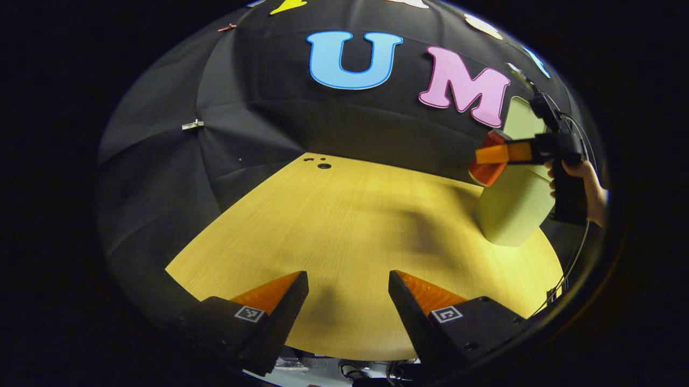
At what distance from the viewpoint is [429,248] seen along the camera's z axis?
327 millimetres

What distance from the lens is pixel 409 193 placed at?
1.743 feet

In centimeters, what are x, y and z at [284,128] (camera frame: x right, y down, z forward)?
(-25.6, -33.5, 64.7)

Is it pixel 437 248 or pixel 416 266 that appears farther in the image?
pixel 437 248

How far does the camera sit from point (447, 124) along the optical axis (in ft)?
1.618

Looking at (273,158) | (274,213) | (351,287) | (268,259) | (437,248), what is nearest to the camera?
(351,287)

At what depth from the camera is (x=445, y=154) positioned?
0.584 meters

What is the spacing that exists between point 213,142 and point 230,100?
218 millimetres

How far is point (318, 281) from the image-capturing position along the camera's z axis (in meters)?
0.245

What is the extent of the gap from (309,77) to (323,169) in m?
0.415

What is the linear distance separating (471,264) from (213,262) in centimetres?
52.7

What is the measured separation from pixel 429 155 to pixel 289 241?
60.3cm

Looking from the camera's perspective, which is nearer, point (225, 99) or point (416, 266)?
point (416, 266)

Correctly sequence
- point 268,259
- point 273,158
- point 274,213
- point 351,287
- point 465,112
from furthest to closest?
point 273,158, point 465,112, point 274,213, point 268,259, point 351,287

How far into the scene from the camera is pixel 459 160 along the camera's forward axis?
0.582 metres

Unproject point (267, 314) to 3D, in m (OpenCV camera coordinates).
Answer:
(-0.046, 0.080, 0.073)

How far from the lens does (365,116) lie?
555mm

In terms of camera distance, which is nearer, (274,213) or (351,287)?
(351,287)

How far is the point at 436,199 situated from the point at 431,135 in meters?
0.275

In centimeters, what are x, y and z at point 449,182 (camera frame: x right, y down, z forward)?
(45.4, -7.7, 64.8)

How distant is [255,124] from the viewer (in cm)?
61.1

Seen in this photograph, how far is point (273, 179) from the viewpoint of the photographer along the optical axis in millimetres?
537

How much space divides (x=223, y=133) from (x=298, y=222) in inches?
22.94
